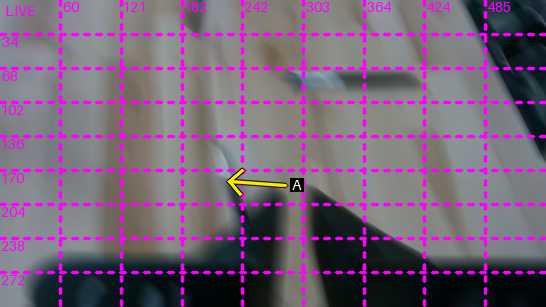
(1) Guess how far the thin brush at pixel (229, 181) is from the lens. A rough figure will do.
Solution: Around 218 mm.
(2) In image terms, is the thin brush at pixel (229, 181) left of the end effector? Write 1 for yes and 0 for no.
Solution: 1
